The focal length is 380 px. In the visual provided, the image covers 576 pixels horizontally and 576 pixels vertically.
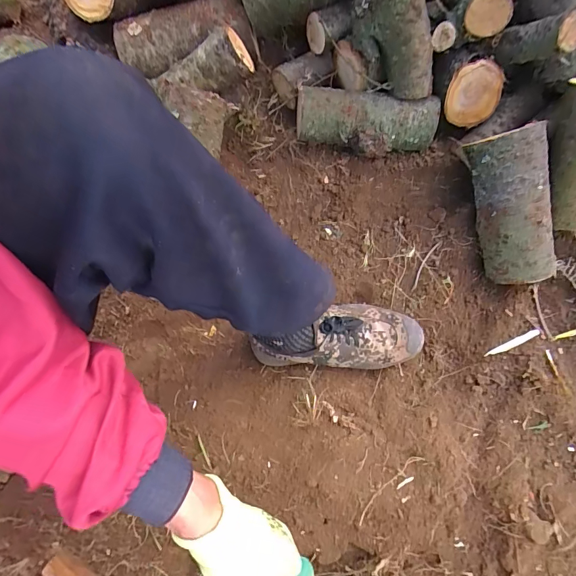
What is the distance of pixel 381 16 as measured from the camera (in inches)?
23.51

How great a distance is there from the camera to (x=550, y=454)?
0.569m

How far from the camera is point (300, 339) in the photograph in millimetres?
564

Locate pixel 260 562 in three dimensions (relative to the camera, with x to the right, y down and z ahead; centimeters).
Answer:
(-2.5, 24.6, 34.1)

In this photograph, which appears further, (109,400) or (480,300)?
(480,300)

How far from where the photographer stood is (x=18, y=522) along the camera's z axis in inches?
23.19

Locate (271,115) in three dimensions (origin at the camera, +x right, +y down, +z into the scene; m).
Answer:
(-0.034, -0.352, 0.774)

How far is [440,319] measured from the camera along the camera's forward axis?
0.677 metres

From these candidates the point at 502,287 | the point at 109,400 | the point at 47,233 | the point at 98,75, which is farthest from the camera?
the point at 502,287

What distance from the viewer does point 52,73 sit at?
197 mm

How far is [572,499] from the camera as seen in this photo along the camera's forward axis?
1.809ft

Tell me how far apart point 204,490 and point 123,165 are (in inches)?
10.79

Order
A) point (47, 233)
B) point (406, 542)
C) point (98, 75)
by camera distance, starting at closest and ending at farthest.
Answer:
point (98, 75)
point (47, 233)
point (406, 542)

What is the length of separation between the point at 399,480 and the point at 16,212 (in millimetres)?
554

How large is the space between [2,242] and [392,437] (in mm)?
523

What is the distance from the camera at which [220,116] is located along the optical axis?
65.8 centimetres

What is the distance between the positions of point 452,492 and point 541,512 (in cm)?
13.2

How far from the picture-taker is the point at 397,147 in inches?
28.54

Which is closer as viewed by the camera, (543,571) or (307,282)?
(307,282)

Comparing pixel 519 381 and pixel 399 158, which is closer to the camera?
pixel 519 381

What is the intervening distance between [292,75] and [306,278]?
56.5 centimetres

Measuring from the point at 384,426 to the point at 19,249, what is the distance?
0.505 meters

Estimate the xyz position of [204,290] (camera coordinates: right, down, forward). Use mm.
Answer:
(-77, 3, 349)
